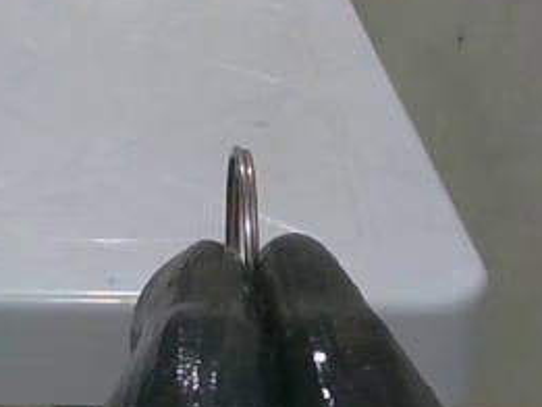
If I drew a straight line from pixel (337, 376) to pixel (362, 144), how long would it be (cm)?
28.8 centimetres

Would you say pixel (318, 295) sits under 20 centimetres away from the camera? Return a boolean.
True

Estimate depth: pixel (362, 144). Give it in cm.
35.2 centimetres

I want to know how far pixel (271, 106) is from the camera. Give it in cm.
38.5 centimetres

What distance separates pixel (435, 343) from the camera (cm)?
25.3 centimetres

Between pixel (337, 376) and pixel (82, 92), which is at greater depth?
Pixel (82, 92)

